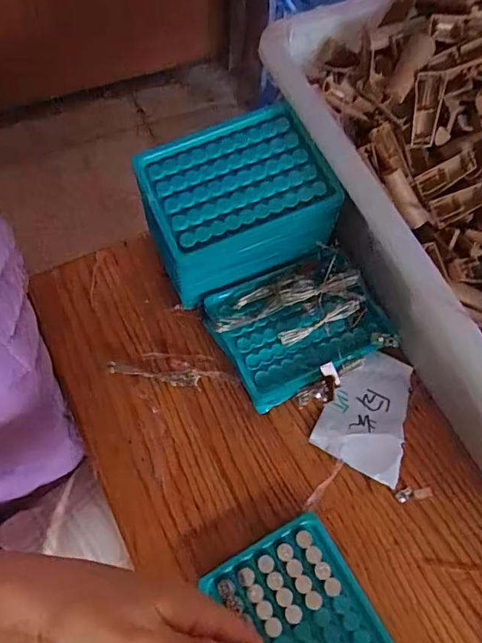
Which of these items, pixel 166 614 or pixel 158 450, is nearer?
pixel 166 614

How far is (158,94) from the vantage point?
116.7 centimetres

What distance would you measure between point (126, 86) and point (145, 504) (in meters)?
1.11

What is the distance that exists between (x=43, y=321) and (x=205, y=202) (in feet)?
0.57

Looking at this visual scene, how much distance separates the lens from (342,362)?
1.267ft

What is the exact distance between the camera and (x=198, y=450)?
36.5 cm

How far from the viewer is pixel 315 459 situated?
1.198 ft

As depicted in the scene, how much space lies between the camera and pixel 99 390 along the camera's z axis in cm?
37.9

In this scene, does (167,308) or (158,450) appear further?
(167,308)

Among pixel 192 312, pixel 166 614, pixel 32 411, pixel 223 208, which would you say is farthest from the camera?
pixel 192 312

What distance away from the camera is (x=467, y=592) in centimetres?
33.4

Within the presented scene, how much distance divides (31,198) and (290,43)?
82.5 cm

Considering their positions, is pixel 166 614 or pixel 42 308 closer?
pixel 166 614

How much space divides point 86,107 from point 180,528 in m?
1.12

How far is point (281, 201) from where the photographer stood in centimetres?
35.3

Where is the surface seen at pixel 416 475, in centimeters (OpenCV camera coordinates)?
(13.2, 11.7, 36.3)

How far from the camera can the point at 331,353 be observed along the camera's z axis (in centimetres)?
38.7

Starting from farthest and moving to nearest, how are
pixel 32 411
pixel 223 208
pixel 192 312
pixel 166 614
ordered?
pixel 192 312
pixel 223 208
pixel 32 411
pixel 166 614

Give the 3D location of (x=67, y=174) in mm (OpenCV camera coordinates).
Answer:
(-390, -329, 1094)

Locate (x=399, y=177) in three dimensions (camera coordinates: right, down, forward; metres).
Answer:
(0.113, -0.102, 0.359)

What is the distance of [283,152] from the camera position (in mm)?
366

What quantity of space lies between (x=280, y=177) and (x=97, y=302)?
181 mm

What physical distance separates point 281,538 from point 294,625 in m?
0.05
